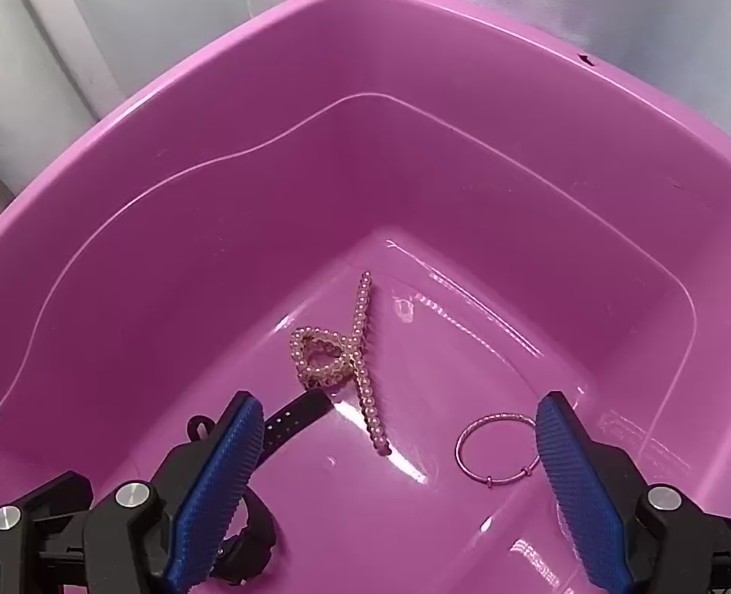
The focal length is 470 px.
Can you measure the spot at (11,351) to the spot at (177,514) (inches)? Tell me briefly.
Roughly 7.1 inches in a straight line.
Can you measure the spot at (23,487) to the spot at (292,106) (inches)? Tell me briefly.
Roughly 10.5 inches in a straight line.
Can you measure the spot at (43,223) to the spot at (367,282) (inches)? Tell me briefly.
Roughly 8.2 inches in a straight line.
Find the distance between the spot at (43,223) and the camera. In inches, please. Answer in a sentence.
It's roughly 6.7 inches from the lens.
Could you estimate how far the spot at (292,106) is from the camera (inches)? Answer in a sentence.
It's roughly 9.1 inches from the lens.
What's the z-distance of the spot at (367,282) from the camera (inches)? Tell me briefly.
Around 12.5 inches.
Tell me how far into the scene the spot at (423,129) sits, measured from the camera. In inches, please. Tell me briefly.
About 9.5 inches.
depth from camera for the spot at (23,487)
In inches, please. Answer in a sentence.
The depth is 8.1 inches.
